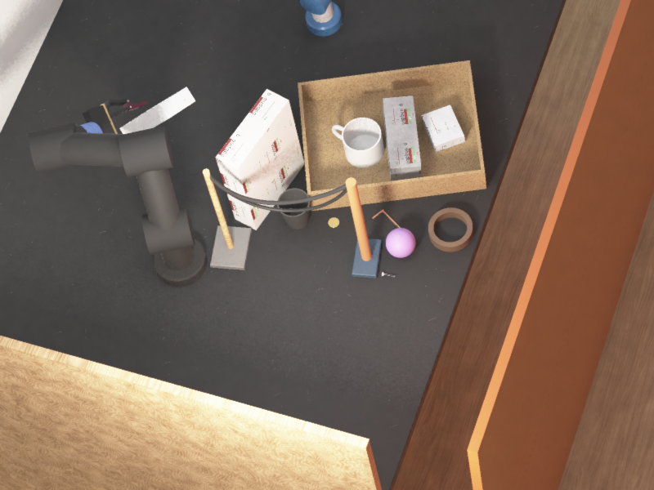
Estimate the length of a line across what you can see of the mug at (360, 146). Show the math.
Real size ≈ 11.4 cm
Opposite edges: (353, 120), (367, 168)
Size in the image = √((367 − 353)² + (168 − 120)²) = 50 px
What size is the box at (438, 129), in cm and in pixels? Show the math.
Real size ≈ 7.5 cm
Opposite edges: (428, 134), (458, 122)
Size in the image = √((458 − 428)² + (134 − 122)²) = 32 px
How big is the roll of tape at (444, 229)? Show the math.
Real size ≈ 9.8 cm
Opposite edges: (428, 229), (472, 229)
Size in the image = 472 − 428 = 44 px
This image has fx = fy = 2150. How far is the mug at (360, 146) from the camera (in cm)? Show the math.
Depth = focal length × real size / size in the image = 2150 × 11.4 / 50 = 490.2 cm
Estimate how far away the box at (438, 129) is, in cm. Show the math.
Depth = focal length × real size / size in the image = 2150 × 7.5 / 32 = 503.9 cm
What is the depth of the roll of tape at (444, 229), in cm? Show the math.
Depth = focal length × real size / size in the image = 2150 × 9.8 / 44 = 478.9 cm
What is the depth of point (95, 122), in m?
4.76
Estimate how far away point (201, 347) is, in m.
4.76
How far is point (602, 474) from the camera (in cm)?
527.3
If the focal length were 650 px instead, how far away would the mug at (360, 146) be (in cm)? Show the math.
Depth = focal length × real size / size in the image = 650 × 11.4 / 50 = 148.2 cm
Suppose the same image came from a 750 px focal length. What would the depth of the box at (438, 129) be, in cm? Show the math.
Depth = focal length × real size / size in the image = 750 × 7.5 / 32 = 175.8 cm
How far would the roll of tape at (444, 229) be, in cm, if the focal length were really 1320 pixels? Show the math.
Depth = focal length × real size / size in the image = 1320 × 9.8 / 44 = 294.0 cm
